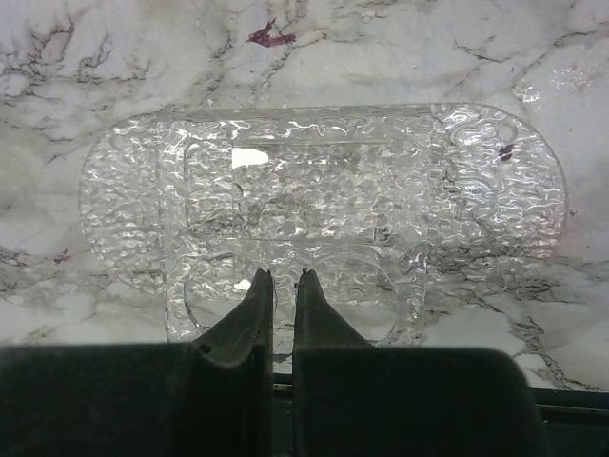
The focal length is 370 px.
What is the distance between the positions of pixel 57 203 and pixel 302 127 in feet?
0.578

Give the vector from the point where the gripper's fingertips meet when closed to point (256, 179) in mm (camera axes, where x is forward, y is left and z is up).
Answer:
(70, 24, 50)

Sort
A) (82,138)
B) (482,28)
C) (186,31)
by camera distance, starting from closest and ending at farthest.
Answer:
1. (482,28)
2. (186,31)
3. (82,138)

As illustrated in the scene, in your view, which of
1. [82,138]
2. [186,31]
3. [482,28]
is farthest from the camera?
[82,138]

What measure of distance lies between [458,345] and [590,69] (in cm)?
16.6

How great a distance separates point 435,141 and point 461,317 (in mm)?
105

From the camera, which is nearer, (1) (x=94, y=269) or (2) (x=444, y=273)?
(2) (x=444, y=273)

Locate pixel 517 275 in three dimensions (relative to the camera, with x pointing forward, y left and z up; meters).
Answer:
(0.213, -0.121, -0.026)

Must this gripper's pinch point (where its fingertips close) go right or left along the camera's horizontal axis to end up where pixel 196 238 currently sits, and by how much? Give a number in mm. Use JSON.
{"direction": "left", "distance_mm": 64}

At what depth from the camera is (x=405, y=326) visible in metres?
0.227

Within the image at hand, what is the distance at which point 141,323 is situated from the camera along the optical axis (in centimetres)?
25.7

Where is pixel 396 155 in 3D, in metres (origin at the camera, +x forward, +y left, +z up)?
(0.208, -0.050, 0.042)

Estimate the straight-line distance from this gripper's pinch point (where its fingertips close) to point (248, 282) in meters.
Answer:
0.090

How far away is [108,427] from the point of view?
0.099 feet

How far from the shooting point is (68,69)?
0.234 m

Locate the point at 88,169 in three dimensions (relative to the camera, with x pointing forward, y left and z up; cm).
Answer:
(24.3, 14.4, 4.0)

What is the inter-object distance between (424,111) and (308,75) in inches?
2.70

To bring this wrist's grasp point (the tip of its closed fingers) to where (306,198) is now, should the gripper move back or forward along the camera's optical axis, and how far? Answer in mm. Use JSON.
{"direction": "forward", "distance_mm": 67}

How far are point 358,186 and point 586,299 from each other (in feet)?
0.477

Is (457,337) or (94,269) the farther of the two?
(94,269)

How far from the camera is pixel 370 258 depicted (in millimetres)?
219

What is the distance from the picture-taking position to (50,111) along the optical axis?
24.1 cm

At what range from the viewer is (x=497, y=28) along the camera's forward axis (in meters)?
0.194

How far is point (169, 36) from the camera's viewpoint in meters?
0.221

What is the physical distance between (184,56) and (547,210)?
0.228 meters

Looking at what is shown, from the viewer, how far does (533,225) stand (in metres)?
0.207

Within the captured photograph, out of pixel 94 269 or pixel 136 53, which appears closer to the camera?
pixel 136 53
